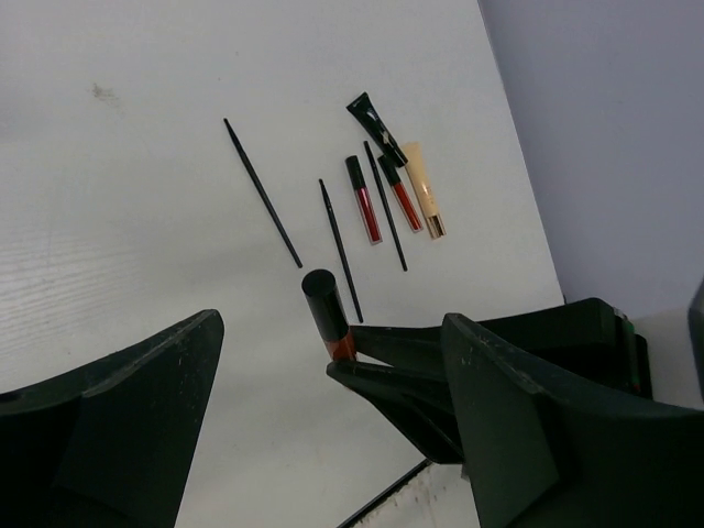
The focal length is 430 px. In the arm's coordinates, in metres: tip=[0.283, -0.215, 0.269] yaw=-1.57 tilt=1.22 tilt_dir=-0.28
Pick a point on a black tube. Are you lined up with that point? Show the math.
Black tube: at (374, 120)
Where the gripper would land if lowered vertically: (153, 350)
Error right in the picture ≈ 0.212 m
Error up in the picture ≈ 0.275 m
Picture right, in the arm's axes = (cos(yaw), sin(yaw)) = (cos(-1.57), sin(-1.57)) = (0.001, -1.000)
Picture up, in the arm's axes = (-sin(yaw), cos(yaw)) = (1.000, 0.001)
Move = error right × picture right + error up × picture up = 0.212 × (0.001, -1.000) + 0.275 × (1.000, 0.001) = (0.275, -0.212) m
Goal = tip + move = (0.283, -0.215) + (0.275, -0.212) = (0.558, -0.427) m
Length of the move = √(0.275² + (-0.212)²) = 0.347 m
Lined up (within 0.02 m)? 0.347 ≥ 0.02, so no
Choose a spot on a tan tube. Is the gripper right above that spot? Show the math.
Tan tube: at (424, 190)
Where the gripper would land if lowered vertically: (153, 350)
Error right in the picture ≈ 0.294 m
Error up in the picture ≈ 0.207 m
Picture right, in the arm's axes = (cos(yaw), sin(yaw)) = (cos(-1.57), sin(-1.57)) = (0.001, -1.000)
Picture up, in the arm's axes = (-sin(yaw), cos(yaw)) = (1.000, 0.001)
Move = error right × picture right + error up × picture up = 0.294 × (0.001, -1.000) + 0.207 × (1.000, 0.001) = (0.207, -0.294) m
Goal = tip + move = (0.283, -0.215) + (0.207, -0.294) = (0.490, -0.509) m
Length of the move = √(0.207² + (-0.294)²) = 0.360 m
Lined up (within 0.02 m)? 0.360 ≥ 0.02, so no
